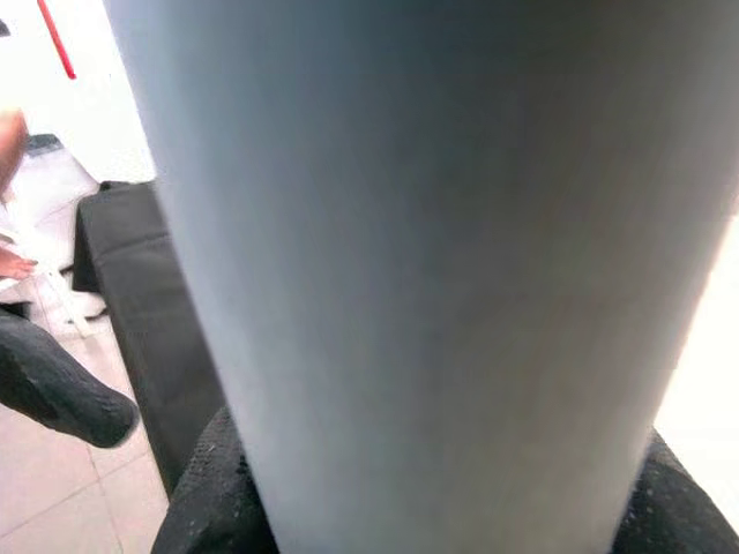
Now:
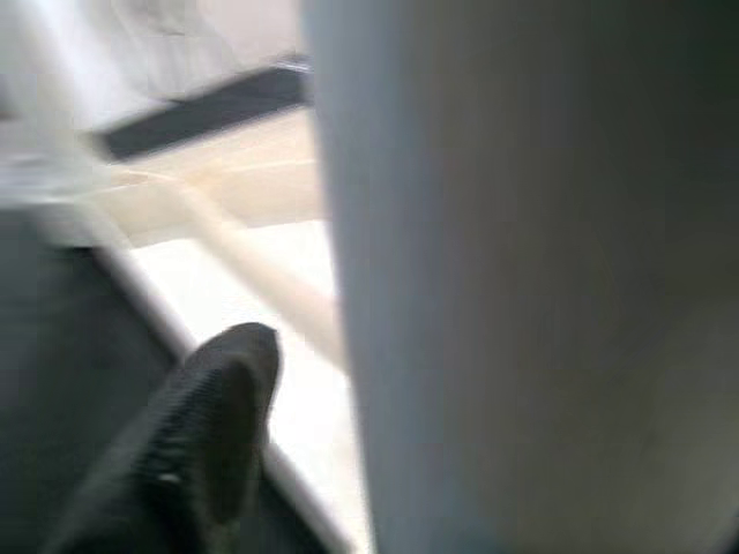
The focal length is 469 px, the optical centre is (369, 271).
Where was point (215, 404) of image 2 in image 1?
on the gripper
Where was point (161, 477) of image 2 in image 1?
on the gripper
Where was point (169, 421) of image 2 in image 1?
on the gripper
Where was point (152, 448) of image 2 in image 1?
on the gripper
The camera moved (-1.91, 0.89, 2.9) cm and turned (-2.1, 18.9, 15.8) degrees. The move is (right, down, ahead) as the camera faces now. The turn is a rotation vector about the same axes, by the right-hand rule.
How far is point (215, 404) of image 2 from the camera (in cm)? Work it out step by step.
In image 1: it moves with the camera, so can't triangulate
Depth ≈ 6.8 cm
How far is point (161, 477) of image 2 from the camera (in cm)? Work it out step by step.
In image 1: it moves with the camera, so can't triangulate
Depth ≈ 5.8 cm
